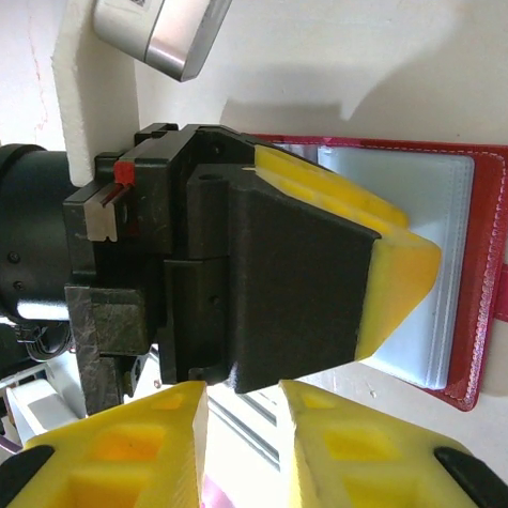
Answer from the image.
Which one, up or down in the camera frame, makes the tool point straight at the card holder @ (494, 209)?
up
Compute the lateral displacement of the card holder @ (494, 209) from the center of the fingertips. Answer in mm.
83 millimeters right
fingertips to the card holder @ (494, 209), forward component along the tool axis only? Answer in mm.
around 61 millimeters
